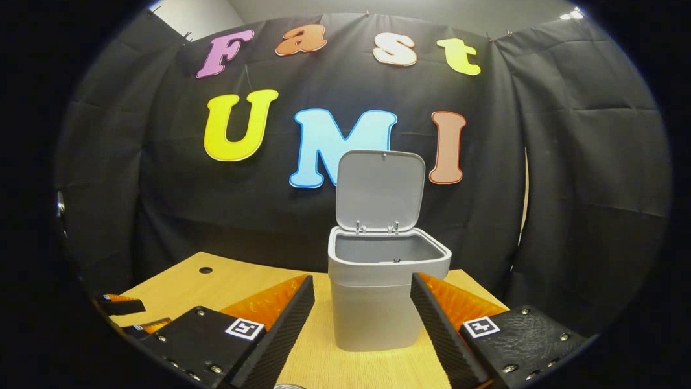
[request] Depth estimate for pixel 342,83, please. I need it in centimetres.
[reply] About 64.2 centimetres.
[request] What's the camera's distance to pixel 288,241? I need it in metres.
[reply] About 0.711 metres.
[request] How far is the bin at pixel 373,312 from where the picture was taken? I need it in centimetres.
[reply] The camera is 28.1 centimetres from the bin at pixel 373,312.
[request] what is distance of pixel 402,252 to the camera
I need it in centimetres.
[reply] I'd say 46.9 centimetres.
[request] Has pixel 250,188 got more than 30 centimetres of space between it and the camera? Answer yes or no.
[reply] yes
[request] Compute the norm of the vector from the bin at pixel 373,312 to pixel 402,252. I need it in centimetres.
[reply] approx 21.9 centimetres
